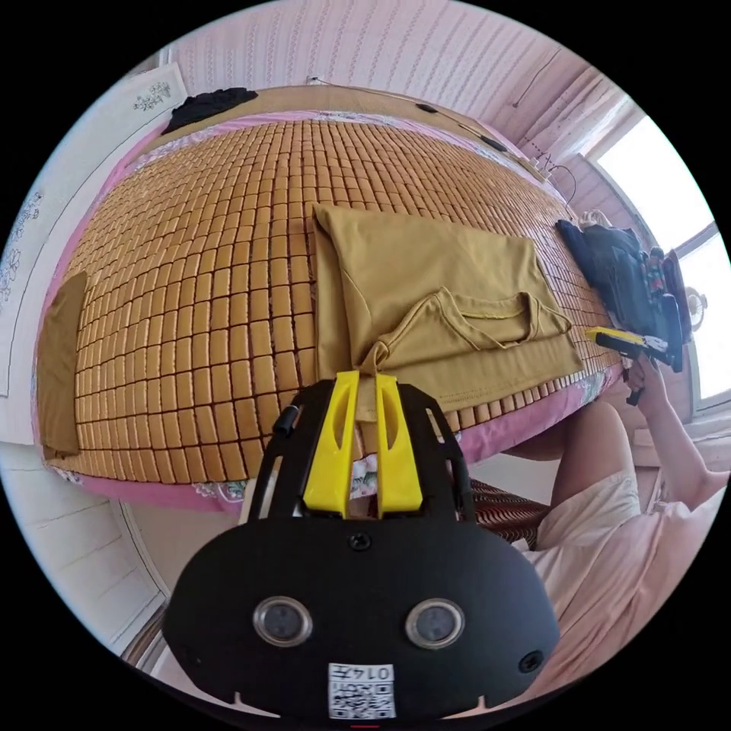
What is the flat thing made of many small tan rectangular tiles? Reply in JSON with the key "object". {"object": "bamboo mat"}
how far away is the spot at column 427, row 266 from the camera in this shot
Round it. Spell it out. twenty-six centimetres
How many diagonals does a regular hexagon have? Nine diagonals
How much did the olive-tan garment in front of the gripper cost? The photo doesn't show its price, so I can't tell.
Which one is more distant from the lens: the spot at column 416, row 409 or the bamboo mat at column 192, row 266? the bamboo mat at column 192, row 266
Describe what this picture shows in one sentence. A fisheye view shows a black gripper with yellow fingers over an olive-tan garment laid on a tiled mat on a bed, with a person holding another yellow-tipped gripper at the right.
